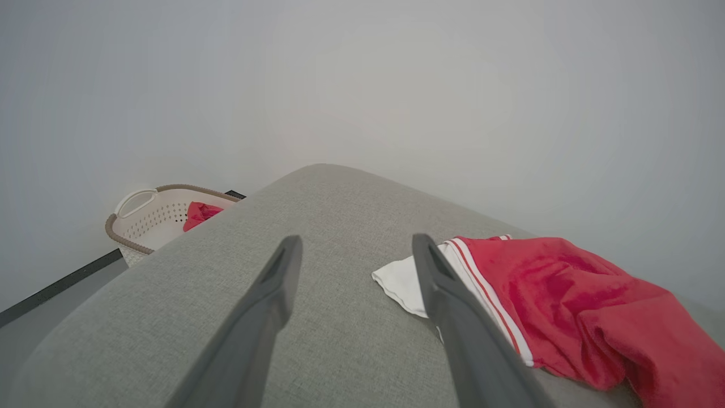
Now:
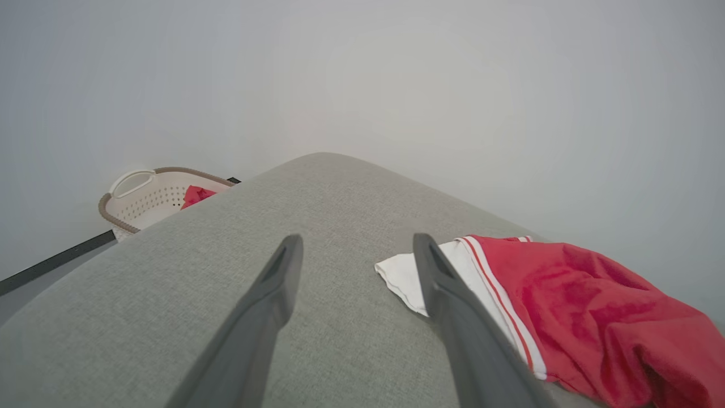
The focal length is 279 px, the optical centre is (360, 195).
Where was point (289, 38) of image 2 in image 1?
[280, 55]
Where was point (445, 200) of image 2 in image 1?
[437, 205]
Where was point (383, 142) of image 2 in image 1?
[376, 150]
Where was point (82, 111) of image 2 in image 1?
[85, 138]
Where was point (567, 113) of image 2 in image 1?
[548, 115]
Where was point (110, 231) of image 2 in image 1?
[116, 250]
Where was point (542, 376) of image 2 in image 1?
[530, 363]
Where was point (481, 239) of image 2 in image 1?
[467, 240]
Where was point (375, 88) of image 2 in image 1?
[366, 100]
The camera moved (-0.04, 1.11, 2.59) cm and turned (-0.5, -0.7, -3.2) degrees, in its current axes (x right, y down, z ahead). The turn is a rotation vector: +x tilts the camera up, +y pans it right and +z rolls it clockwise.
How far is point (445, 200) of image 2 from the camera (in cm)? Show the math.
Same point in image 1: (437, 205)
Lens distortion: small
With the camera's turn undone = (437, 205) rotated by (0.5, 0.7, 3.2) degrees = (440, 207)
Shift in y = 207 - 200 = 7 px, too small to triangulate
Depth ≈ 42.8 cm
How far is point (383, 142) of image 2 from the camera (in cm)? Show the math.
Same point in image 1: (376, 150)
Lens distortion: small
With the camera's turn undone = (376, 150) rotated by (0.5, 0.7, 3.2) degrees = (382, 149)
Shift in y = 149 - 142 = 7 px, too small to triangulate
Depth ≈ 65.0 cm
